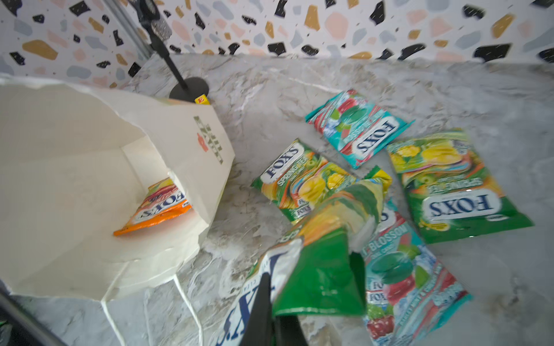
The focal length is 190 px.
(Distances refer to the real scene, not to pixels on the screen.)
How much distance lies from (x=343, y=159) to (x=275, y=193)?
14.8 centimetres

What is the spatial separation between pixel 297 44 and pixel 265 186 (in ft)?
1.416

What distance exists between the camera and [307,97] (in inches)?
18.29

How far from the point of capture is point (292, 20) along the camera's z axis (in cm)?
50.8

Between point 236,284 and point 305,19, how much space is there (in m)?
0.581

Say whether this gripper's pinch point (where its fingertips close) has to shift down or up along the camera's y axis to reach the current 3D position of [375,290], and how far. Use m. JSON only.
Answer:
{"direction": "down", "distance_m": 0.090}

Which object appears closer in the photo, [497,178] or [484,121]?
[497,178]

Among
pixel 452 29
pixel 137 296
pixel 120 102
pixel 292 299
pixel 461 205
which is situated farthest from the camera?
pixel 452 29

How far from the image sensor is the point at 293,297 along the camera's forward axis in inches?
2.51

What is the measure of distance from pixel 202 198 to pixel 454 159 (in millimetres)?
365

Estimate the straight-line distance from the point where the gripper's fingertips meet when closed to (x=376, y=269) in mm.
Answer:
218

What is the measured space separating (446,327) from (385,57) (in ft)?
1.745

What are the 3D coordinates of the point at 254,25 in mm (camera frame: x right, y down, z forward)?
(-52, -389, 551)

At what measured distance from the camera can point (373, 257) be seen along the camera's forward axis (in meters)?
0.256

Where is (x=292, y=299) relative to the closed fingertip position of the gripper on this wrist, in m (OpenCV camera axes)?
(0.008, -0.011, -0.031)

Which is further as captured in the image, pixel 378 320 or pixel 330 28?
pixel 330 28

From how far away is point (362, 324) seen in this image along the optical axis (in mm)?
254

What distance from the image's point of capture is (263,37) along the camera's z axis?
56.9cm

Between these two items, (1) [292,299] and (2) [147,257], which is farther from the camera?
(2) [147,257]

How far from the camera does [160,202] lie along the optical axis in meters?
0.299

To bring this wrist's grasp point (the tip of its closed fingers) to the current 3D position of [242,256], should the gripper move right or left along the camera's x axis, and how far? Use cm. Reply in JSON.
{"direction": "left", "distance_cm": 4.9}

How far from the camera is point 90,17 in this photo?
0.593 metres

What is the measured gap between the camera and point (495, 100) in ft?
1.205

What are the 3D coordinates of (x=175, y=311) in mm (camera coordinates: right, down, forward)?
(-151, 204, 302)

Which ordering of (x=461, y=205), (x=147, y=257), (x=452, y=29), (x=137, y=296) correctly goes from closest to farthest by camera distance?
(x=147, y=257) → (x=461, y=205) → (x=137, y=296) → (x=452, y=29)

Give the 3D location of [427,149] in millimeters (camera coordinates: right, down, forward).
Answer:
(249, -34, 311)

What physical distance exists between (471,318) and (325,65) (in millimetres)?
517
